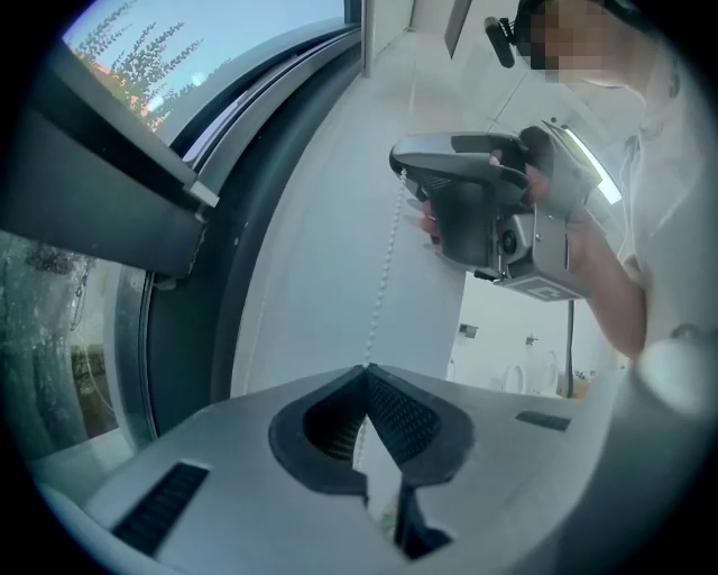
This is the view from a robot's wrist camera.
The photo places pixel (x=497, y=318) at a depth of 159.3 centimeters.
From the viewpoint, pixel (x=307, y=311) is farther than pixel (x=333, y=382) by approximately 8.6 centimeters.
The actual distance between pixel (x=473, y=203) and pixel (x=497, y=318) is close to 212.9 centimeters.
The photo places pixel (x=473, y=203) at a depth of 11.0 centimeters.
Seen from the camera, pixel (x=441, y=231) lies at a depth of 12.9 centimeters.
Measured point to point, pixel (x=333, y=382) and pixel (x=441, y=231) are 13.5 centimeters apart.
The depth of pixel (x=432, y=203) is 12.2 centimeters.
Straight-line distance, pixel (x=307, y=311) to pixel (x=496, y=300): 217.2 centimeters.
